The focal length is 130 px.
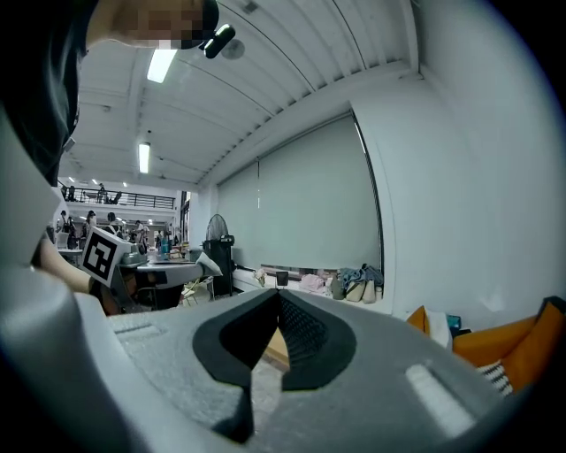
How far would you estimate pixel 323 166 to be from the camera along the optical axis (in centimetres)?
158.5

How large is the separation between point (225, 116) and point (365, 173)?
2113 millimetres

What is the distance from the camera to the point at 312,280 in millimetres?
1544

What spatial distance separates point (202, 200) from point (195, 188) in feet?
1.852

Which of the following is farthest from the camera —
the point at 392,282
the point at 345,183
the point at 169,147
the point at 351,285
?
the point at 169,147

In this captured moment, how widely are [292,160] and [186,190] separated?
3.639 meters

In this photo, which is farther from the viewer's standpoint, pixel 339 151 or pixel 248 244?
pixel 248 244

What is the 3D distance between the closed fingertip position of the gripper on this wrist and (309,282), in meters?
1.614

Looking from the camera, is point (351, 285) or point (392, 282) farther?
point (351, 285)

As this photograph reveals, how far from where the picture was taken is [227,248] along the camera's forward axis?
1957 millimetres

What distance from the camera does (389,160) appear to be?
36.99 inches

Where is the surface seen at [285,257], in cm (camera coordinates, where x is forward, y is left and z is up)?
(193.6, -4.5, -49.3)

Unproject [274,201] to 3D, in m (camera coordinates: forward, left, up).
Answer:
(2.083, 0.119, 0.354)

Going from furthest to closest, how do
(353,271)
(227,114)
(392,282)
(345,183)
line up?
(227,114), (345,183), (353,271), (392,282)

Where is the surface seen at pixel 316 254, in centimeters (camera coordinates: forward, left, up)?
(164.1, -43.1, -39.0)

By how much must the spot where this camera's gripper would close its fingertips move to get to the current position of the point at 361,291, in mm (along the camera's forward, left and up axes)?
(968, -754, -588)

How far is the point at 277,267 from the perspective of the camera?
6.668ft

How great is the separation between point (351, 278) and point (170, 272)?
135.6 centimetres

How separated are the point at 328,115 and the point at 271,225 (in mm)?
1768

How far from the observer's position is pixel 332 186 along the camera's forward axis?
4.966 feet

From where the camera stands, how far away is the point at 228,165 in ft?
8.464

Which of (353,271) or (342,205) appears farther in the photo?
(342,205)

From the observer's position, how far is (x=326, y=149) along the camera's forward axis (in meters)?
1.547

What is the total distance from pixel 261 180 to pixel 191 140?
157.2 cm

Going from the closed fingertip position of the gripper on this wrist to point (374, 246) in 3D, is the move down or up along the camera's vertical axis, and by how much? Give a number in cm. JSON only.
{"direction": "down", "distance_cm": 18.6}

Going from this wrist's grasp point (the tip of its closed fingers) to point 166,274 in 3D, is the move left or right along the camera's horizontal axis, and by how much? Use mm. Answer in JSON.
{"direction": "left", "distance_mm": 148}

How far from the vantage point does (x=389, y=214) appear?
953 mm
